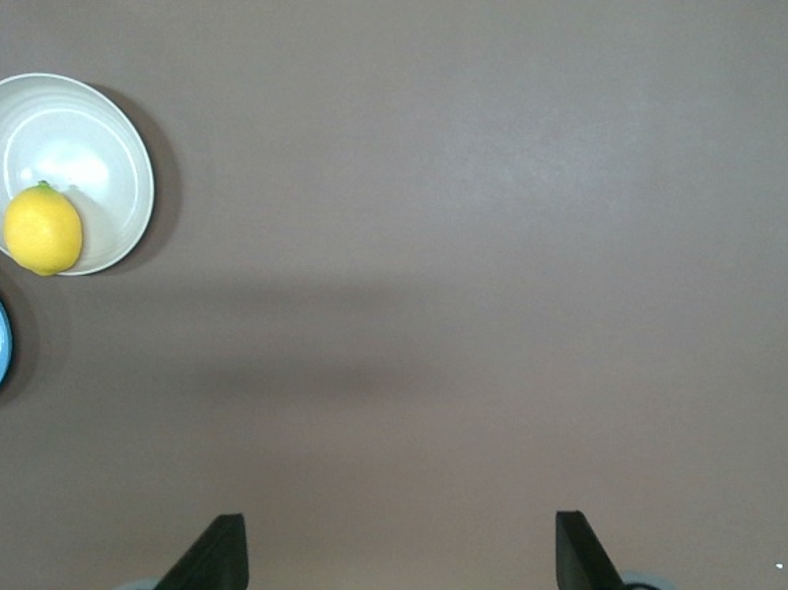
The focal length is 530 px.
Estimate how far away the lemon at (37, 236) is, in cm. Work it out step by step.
Physical size ≈ 7.5 cm
Edge pixels: (14, 260), (71, 203)
Apparent size = √((71 − 14)² + (260 − 203)²) = 81 px
Distance from the camera = focal length × physical size ÷ apparent size = 530 × 7.5 ÷ 81 = 49.1 cm
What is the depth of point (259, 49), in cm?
52.5
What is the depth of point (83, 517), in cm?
62.7
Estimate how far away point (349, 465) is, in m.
0.614
